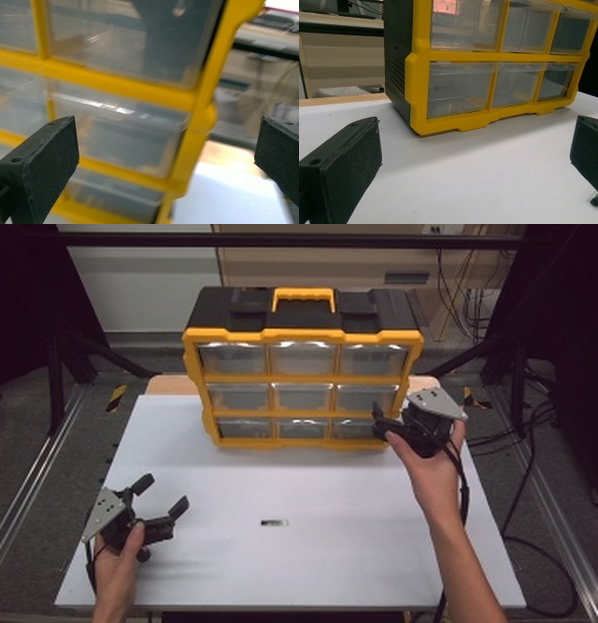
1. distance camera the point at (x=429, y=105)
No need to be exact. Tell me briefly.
Close to 0.3 m.
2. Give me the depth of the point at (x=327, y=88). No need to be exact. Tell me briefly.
It's 1.3 m away.
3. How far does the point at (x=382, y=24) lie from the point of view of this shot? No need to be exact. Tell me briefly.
It's about 1.3 m away.
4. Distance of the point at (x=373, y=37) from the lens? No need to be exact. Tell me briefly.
1.3 m or so.
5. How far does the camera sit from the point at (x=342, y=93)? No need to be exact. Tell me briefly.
It's 1.3 m away.
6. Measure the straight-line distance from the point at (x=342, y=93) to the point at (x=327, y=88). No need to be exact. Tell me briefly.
About 0.1 m.
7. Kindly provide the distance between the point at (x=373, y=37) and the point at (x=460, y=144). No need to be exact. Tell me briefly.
1.3 m or so.
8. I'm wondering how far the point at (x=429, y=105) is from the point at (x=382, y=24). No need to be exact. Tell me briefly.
Best guess: 1.2 m.
